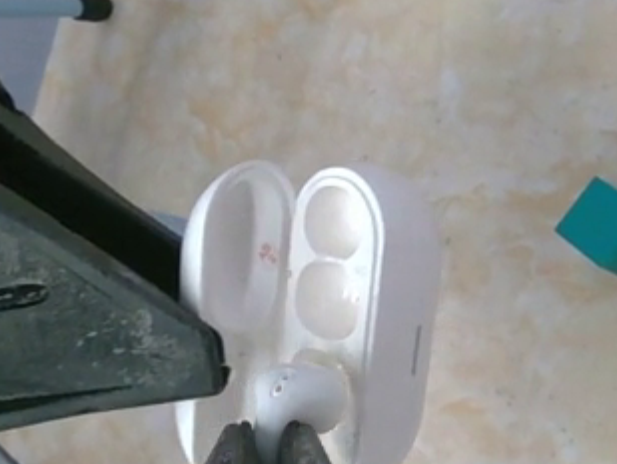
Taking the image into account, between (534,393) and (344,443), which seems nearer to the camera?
(344,443)

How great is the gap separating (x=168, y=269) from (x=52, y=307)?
29 millimetres

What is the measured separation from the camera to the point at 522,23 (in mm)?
384

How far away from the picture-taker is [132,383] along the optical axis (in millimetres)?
156

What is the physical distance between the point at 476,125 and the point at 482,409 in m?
0.12

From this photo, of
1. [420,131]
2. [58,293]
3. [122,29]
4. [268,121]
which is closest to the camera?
[58,293]

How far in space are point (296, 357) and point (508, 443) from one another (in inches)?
8.25

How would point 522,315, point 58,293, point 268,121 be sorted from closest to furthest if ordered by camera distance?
point 58,293 → point 522,315 → point 268,121

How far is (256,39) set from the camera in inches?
19.71

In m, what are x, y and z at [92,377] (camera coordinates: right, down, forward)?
(-0.040, 0.027, 0.158)

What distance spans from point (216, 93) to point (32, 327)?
37.1 cm

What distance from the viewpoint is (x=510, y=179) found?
0.37 metres

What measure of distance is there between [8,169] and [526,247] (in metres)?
0.23

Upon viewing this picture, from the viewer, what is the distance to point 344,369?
0.16 metres

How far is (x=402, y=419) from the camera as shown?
16.7cm

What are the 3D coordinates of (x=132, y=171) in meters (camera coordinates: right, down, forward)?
(-0.112, -0.038, 0.559)

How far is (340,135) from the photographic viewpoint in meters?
0.44

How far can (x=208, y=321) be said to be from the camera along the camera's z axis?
0.16 metres

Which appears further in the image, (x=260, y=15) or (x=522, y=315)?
(x=260, y=15)

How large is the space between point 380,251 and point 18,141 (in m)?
0.08

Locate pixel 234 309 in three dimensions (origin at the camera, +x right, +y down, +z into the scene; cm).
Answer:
(-1.4, 1.5, 16.3)

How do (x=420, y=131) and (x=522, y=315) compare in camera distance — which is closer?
(x=522, y=315)

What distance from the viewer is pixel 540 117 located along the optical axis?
0.37m
